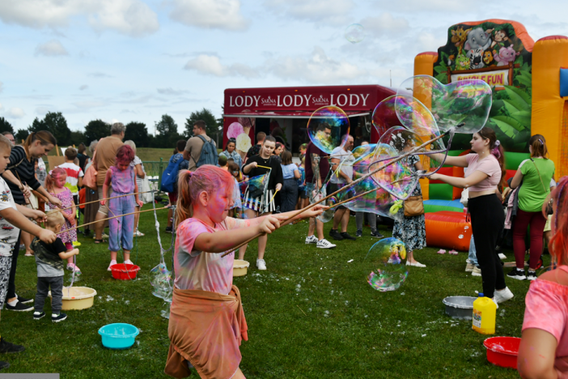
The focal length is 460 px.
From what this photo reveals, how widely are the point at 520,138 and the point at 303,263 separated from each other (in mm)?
4832

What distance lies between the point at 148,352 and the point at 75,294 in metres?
1.53

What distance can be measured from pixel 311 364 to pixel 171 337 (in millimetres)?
1712

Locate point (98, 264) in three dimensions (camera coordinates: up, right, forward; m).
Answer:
(-1.07, -2.65, 6.47)

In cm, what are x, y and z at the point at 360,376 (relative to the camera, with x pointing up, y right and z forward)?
(-139, 57, 341)

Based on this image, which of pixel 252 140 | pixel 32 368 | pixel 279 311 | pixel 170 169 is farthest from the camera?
pixel 252 140

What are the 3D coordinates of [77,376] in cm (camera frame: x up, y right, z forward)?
(-136, -150, 330)

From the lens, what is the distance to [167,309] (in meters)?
4.41

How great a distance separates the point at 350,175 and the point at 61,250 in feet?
13.2

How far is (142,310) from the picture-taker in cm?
468

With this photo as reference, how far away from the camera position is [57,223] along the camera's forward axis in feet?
14.4

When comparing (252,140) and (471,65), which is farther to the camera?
(252,140)

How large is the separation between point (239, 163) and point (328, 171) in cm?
209

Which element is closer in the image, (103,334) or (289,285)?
(103,334)

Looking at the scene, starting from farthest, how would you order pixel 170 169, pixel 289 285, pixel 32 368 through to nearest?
pixel 170 169 → pixel 289 285 → pixel 32 368

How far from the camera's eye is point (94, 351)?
374cm

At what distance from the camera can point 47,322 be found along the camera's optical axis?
4305 millimetres

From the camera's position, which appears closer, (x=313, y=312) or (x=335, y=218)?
(x=313, y=312)

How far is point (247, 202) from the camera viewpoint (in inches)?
250

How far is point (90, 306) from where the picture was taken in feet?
15.3

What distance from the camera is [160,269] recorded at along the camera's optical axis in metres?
4.79

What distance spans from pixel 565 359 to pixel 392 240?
374 centimetres

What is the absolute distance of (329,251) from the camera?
767cm
